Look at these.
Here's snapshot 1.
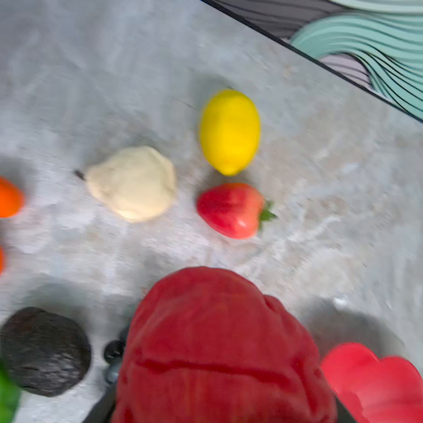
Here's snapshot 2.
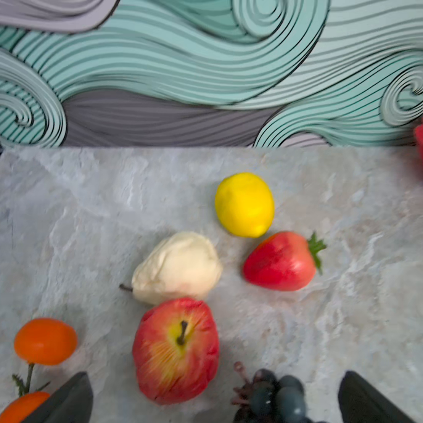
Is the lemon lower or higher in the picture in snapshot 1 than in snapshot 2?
higher

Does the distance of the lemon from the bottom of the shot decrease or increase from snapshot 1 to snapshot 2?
decrease

